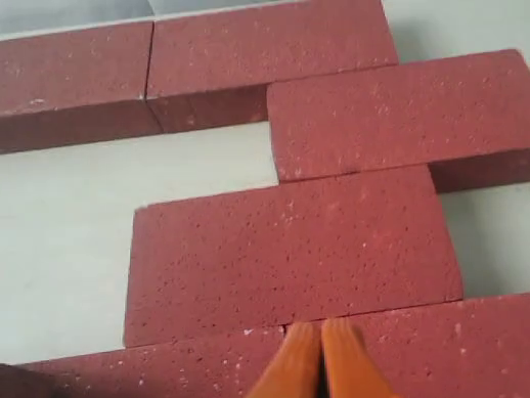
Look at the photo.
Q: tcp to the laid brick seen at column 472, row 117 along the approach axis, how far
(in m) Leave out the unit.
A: 0.326
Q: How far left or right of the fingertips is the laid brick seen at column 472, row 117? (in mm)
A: right by 127
